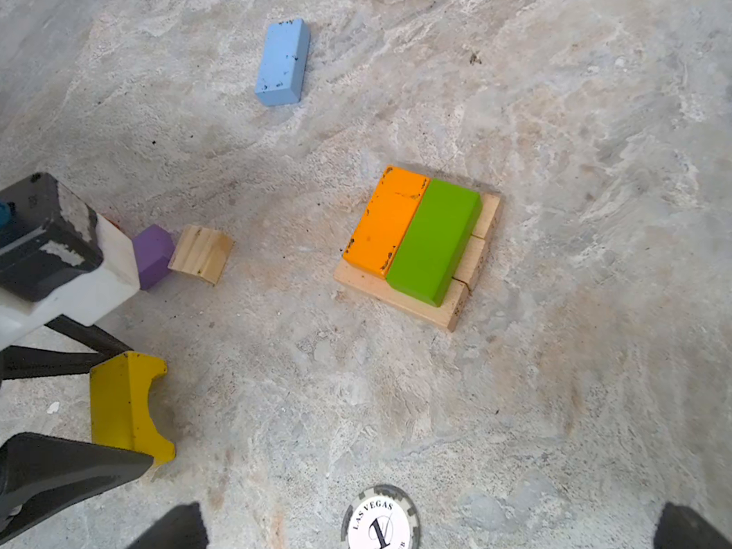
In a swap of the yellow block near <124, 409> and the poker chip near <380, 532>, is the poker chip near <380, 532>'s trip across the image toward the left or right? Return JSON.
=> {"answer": "left"}
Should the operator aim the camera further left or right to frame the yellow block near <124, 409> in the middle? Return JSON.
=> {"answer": "left"}
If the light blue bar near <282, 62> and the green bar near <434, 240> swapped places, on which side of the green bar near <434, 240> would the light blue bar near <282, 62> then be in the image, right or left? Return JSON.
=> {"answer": "right"}
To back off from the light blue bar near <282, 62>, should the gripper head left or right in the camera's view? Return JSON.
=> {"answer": "right"}
